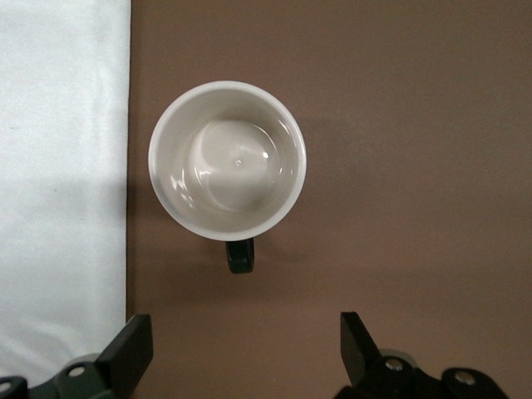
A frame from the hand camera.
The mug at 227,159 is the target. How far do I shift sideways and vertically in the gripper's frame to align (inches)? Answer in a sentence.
To line the gripper up with the mug at 227,159 in its own frame, it should move 0.9 in to the left and 3.2 in up.
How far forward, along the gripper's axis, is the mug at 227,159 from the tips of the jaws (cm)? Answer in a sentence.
The gripper's remaining advance to be level with the mug at 227,159 is 12.5 cm.
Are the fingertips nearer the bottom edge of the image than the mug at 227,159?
Yes.
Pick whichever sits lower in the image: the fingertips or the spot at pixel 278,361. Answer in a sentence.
The spot at pixel 278,361 is lower in the image.
